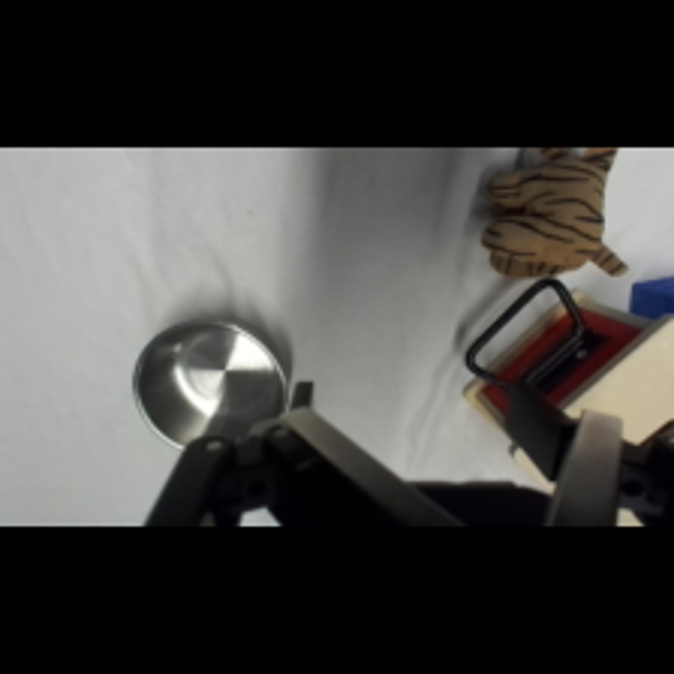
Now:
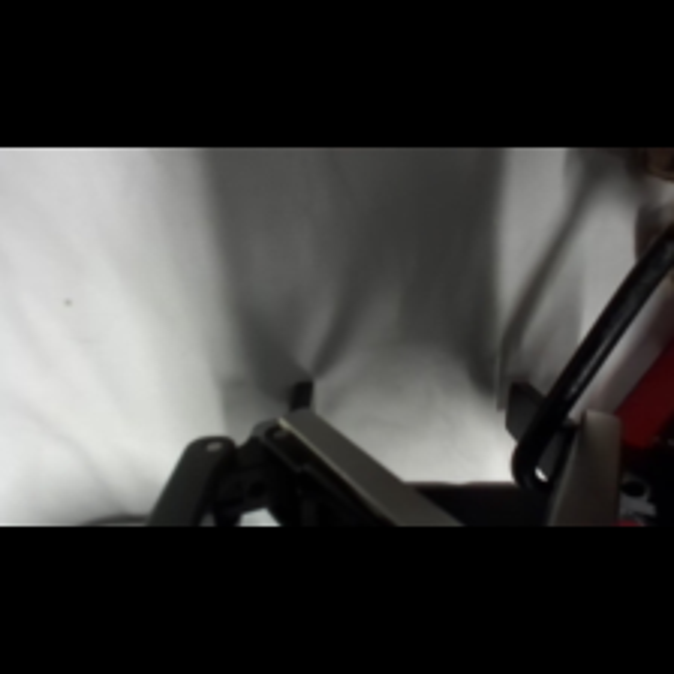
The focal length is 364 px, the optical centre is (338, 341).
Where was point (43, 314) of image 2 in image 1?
[237, 215]
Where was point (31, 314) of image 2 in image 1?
[233, 213]
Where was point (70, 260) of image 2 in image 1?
[257, 196]
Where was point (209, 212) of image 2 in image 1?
[315, 191]
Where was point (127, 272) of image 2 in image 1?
[276, 207]
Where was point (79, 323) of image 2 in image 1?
[250, 222]
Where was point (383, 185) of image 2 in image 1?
[385, 198]
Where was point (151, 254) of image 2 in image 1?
[288, 202]
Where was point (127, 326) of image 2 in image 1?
[268, 229]
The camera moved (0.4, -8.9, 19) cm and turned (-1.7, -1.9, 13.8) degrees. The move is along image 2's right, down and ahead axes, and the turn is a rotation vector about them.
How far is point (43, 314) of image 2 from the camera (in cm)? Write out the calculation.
Match in image 1: (237, 215)
Lens distortion: small
Corrected for the turn = (237, 215) rotated by (1.7, 1.9, -13.8) degrees = (221, 231)
Parallax in x = 221 - 43 = 178 px
Pixels from centre = 221 - 338 = -117 px
Depth = (focal length * move right - pixels from centre * move ahead) / parallax = (364 * 0.4 - (-117) * 19) / 178 = (145.6 - (-2223)) / 178 = 2368.6 / 178 = 13.3 cm
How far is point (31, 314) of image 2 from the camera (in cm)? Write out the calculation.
Match in image 1: (233, 213)
Lens distortion: small
Corrected for the turn = (233, 213) rotated by (1.7, 1.9, -13.8) degrees = (216, 230)
Parallax in x = 216 - 31 = 185 px
Pixels from centre = 216 - 338 = -122 px
Depth = (focal length * move right - pixels from centre * move ahead) / parallax = (364 * 0.4 - (-122) * 19) / 185 = (145.6 - (-2318)) / 185 = 2463.6 / 185 = 13.3 cm
